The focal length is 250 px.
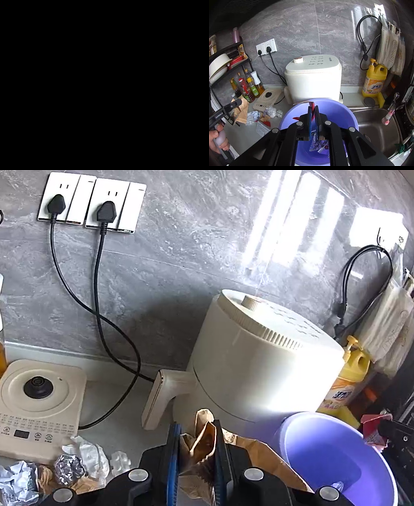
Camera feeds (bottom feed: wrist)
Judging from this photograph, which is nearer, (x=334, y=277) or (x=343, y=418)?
(x=334, y=277)

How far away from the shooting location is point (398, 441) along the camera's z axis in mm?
177

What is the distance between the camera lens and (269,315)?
341 millimetres

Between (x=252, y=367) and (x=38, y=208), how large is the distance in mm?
431

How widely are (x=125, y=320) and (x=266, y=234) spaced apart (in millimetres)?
320

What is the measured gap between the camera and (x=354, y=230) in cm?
47.9

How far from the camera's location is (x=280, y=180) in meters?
0.397

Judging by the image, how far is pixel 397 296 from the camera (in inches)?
20.37

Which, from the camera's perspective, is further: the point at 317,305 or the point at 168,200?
the point at 317,305

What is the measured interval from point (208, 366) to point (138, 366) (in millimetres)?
193

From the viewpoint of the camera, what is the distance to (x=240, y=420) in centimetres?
30.8

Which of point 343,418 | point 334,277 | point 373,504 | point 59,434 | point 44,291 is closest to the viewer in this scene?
point 373,504

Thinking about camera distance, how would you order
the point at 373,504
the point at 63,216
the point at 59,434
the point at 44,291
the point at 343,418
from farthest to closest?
the point at 343,418 → the point at 44,291 → the point at 63,216 → the point at 59,434 → the point at 373,504

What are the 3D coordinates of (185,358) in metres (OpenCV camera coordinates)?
(-0.047, 0.043, 0.525)

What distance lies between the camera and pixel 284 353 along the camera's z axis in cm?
27.3

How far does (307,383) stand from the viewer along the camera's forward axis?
304mm

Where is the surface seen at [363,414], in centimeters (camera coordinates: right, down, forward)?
(50.8, 22.8, 65.3)

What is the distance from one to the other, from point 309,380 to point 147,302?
31.1 cm

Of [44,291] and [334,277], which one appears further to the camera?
[334,277]

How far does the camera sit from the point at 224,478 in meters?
0.070

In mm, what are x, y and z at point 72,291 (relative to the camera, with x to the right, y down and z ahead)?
(-235, -87, 386)

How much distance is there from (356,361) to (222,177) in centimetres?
54.0

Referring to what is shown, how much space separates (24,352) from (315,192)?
0.686 m
